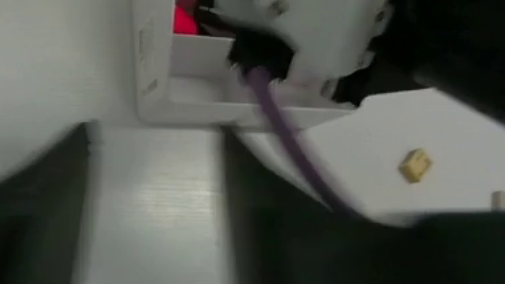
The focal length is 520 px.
**From the wrist camera view, is the white organizer tray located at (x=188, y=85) on the gripper's left side?**
No

